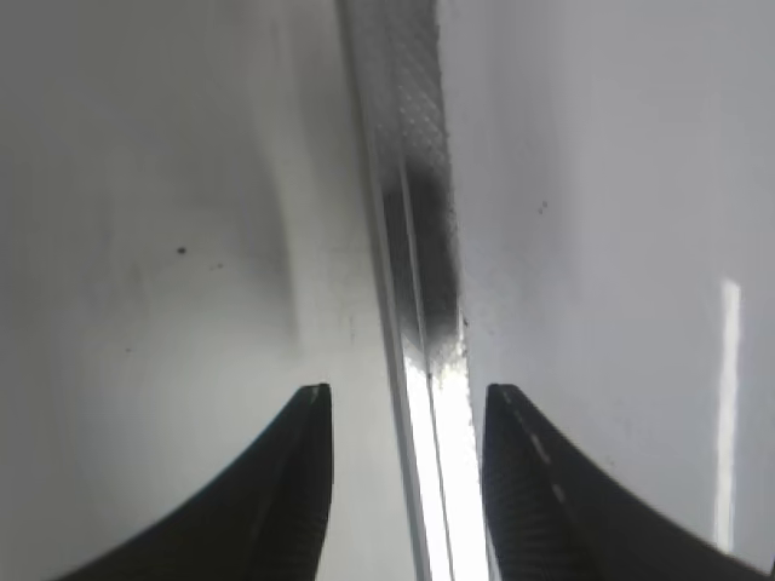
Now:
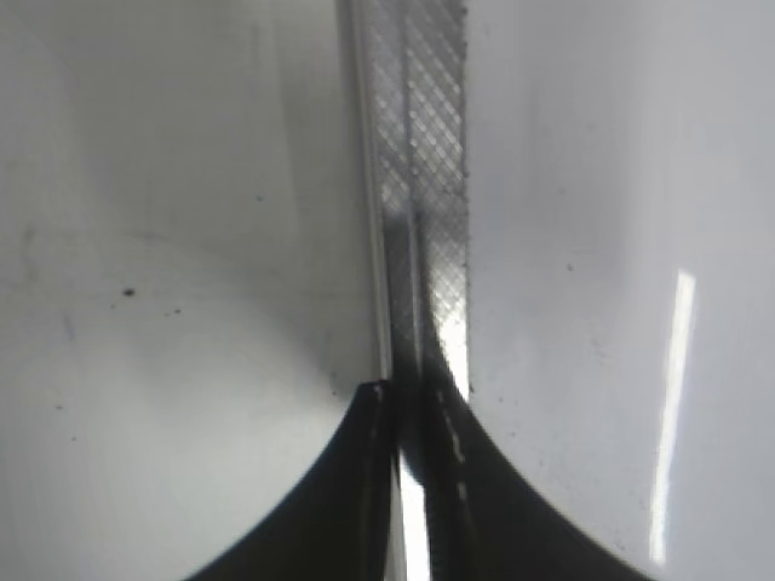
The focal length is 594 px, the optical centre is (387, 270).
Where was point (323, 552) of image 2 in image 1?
on the gripper
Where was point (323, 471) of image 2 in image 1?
on the gripper
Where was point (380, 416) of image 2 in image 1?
on the gripper
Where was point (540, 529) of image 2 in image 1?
on the gripper
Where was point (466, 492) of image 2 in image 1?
on the gripper
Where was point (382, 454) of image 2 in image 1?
on the gripper
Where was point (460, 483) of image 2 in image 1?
on the gripper
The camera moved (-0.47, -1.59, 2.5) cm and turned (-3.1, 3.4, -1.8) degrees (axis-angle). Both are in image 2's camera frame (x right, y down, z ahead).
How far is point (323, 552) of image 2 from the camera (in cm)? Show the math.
In image 1: it moves with the camera, so can't triangulate
Estimated depth: about 6.6 cm
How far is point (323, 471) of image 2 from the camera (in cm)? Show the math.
In image 1: it moves with the camera, so can't triangulate
Estimated depth: about 8.5 cm
